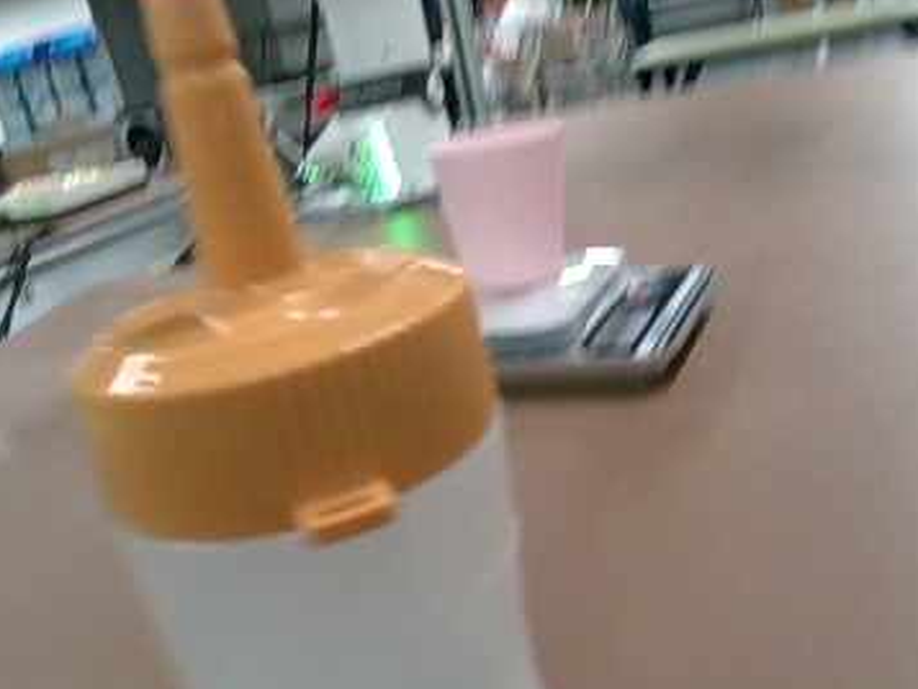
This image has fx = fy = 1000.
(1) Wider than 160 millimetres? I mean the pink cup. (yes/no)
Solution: no
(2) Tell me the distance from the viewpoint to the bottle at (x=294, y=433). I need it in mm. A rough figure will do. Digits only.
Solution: 102
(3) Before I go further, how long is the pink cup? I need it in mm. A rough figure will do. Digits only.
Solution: 90
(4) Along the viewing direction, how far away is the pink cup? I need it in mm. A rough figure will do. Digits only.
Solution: 534
